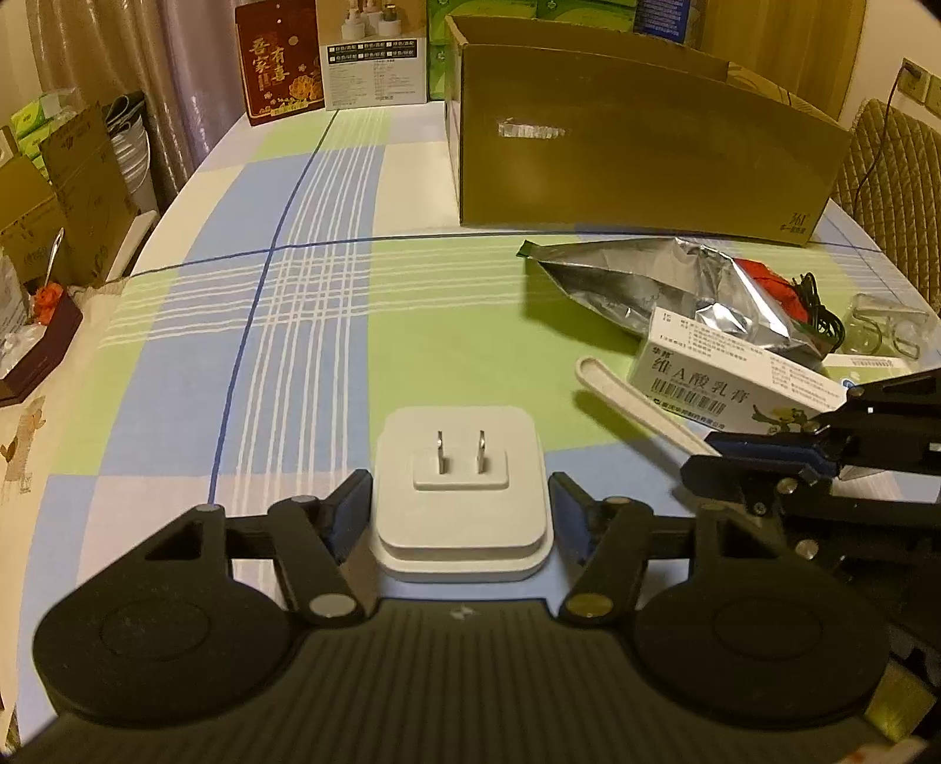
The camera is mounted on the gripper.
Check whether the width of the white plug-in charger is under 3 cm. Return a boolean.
False

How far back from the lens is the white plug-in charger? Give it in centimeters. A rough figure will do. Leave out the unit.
14

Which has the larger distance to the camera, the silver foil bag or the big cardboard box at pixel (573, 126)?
big cardboard box

